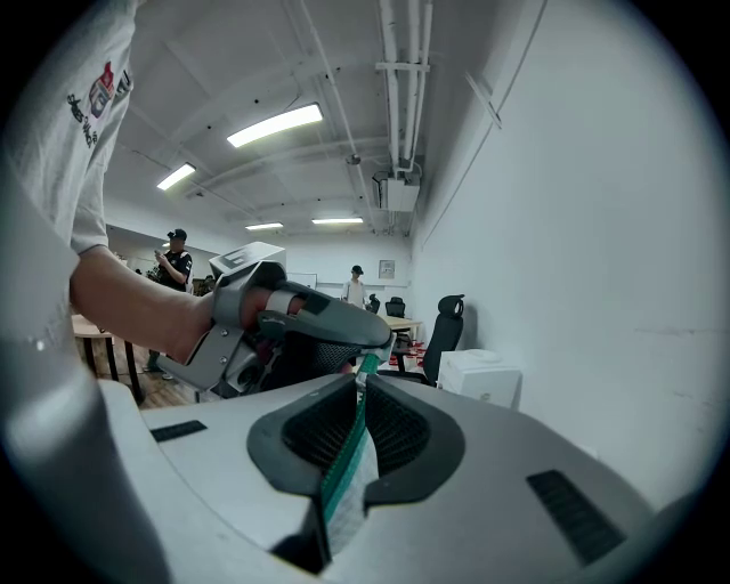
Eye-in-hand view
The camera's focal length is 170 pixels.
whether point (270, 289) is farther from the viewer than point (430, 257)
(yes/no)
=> no
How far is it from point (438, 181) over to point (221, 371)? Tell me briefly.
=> ~264.2 centimeters
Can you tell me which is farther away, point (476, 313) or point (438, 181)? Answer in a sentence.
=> Point (438, 181) is deeper.
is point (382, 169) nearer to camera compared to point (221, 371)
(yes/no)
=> no
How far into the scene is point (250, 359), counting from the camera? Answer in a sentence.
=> The depth is 10.6 centimeters.
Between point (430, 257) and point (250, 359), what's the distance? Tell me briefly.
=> roughly 274.6 centimeters
